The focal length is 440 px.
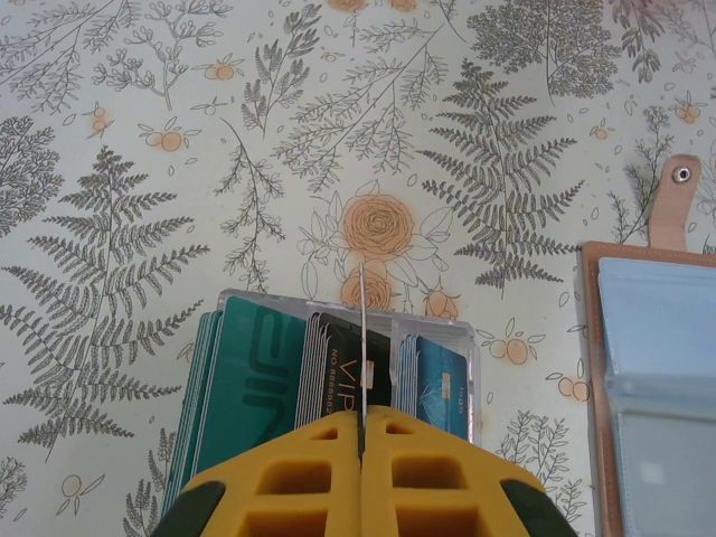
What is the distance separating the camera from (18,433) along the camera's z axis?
19.7 centimetres

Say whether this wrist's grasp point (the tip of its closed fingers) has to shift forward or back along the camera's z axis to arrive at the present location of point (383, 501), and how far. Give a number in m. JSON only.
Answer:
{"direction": "back", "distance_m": 0.036}

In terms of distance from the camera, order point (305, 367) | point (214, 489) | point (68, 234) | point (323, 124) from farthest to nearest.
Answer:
1. point (323, 124)
2. point (68, 234)
3. point (305, 367)
4. point (214, 489)

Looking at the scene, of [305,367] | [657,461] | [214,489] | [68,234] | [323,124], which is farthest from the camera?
[323,124]

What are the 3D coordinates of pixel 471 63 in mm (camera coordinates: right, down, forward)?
(78, -136, 290)

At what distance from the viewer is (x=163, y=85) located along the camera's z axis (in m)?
0.267

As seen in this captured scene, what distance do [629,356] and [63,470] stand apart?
0.273m

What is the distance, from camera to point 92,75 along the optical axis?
266 millimetres

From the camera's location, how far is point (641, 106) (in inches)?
11.35

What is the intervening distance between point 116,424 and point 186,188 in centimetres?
12.5

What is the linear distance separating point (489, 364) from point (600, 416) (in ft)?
0.192

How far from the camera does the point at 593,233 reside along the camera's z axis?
253 mm

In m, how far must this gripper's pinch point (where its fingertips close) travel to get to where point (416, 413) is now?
0.077

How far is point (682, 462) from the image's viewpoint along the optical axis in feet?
0.670

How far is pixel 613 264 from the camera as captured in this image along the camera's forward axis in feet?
0.775

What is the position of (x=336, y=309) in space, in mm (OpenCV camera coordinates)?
(-7, 16, 172)

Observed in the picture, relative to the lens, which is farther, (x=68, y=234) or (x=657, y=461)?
(x=68, y=234)

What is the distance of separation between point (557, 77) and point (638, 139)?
0.065m

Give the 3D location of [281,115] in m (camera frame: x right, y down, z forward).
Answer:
(-0.043, -0.092, 0.265)

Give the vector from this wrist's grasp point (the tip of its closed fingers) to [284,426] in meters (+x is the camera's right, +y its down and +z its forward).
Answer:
(-0.027, 0.023, 0.067)

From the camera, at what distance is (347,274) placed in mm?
234

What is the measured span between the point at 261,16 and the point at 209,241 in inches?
6.47

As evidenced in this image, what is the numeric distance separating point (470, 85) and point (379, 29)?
0.073 metres

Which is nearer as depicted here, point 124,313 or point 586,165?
point 124,313

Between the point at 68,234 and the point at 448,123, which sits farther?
the point at 448,123

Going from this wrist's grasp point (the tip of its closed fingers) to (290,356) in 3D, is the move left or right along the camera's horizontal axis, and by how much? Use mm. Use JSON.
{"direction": "left", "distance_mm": 26}

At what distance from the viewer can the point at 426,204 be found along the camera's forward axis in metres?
0.252
